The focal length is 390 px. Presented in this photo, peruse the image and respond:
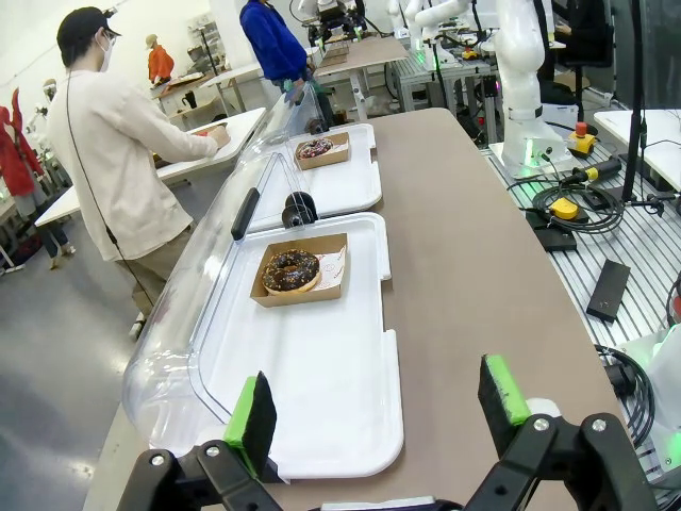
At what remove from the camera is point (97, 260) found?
288.6 cm

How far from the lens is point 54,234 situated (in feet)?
9.93

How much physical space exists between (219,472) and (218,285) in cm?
29.5

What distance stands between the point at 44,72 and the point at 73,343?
390.8cm

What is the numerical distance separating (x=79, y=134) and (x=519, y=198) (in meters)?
1.16

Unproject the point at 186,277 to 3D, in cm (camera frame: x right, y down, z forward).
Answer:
(-15.7, 1.6, 37.5)

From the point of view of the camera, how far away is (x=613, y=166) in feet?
2.82

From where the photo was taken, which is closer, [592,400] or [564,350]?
[592,400]

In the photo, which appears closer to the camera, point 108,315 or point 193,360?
point 193,360

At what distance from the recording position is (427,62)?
2.33m

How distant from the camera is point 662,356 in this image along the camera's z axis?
40.9 centimetres

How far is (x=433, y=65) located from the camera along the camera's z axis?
7.324 ft

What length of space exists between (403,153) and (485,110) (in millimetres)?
1874

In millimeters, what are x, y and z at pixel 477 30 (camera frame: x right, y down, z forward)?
(987, -1659, 2306)

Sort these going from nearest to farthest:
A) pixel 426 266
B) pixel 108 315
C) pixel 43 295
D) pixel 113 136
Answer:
pixel 426 266, pixel 113 136, pixel 108 315, pixel 43 295

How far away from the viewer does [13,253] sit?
333.1 cm

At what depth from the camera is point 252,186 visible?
1.522 ft

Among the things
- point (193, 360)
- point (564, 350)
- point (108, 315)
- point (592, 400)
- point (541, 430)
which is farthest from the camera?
point (108, 315)

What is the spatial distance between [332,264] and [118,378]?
175.5cm

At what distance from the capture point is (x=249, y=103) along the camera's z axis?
397.1cm

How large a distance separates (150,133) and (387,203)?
675 millimetres

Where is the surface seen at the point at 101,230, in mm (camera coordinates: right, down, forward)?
(-713, -92, 1001)
